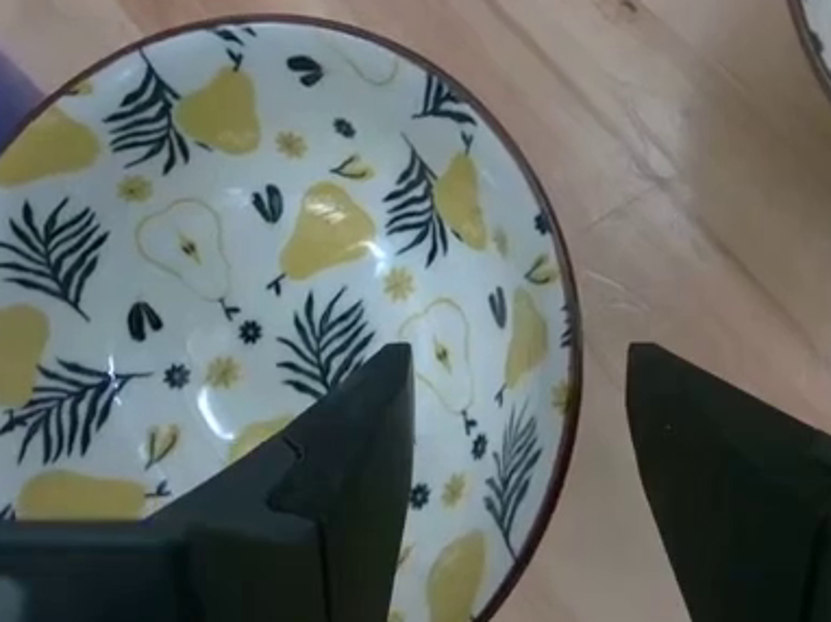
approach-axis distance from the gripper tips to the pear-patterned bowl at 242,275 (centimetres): 5
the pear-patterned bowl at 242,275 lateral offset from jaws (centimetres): 6 to the left
